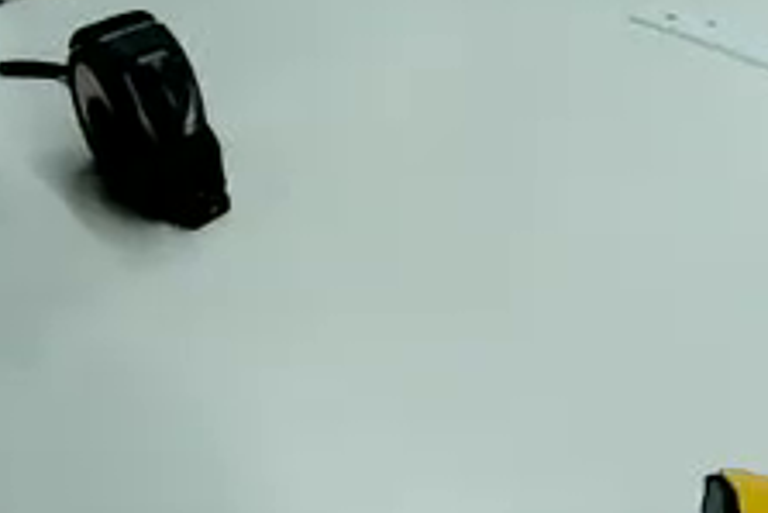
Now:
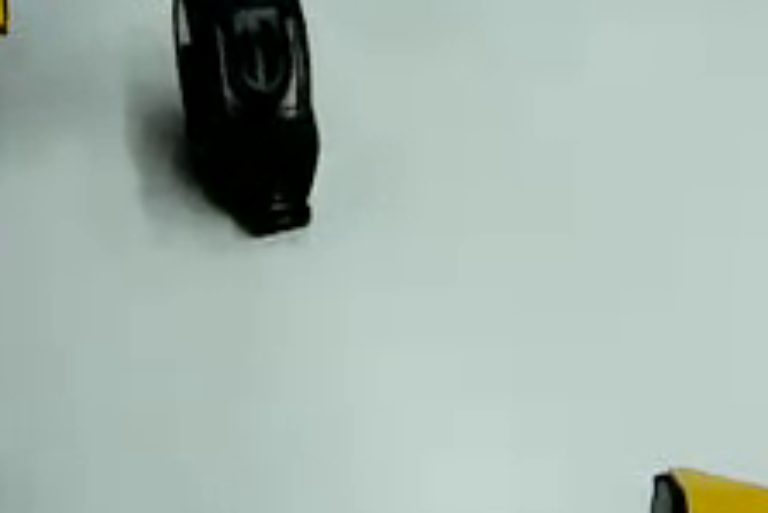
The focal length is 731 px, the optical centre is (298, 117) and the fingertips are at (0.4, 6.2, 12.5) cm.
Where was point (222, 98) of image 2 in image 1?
[142, 129]
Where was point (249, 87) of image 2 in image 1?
[162, 116]
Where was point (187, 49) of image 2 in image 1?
[95, 101]
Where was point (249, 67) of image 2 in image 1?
[159, 100]
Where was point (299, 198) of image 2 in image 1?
[219, 191]
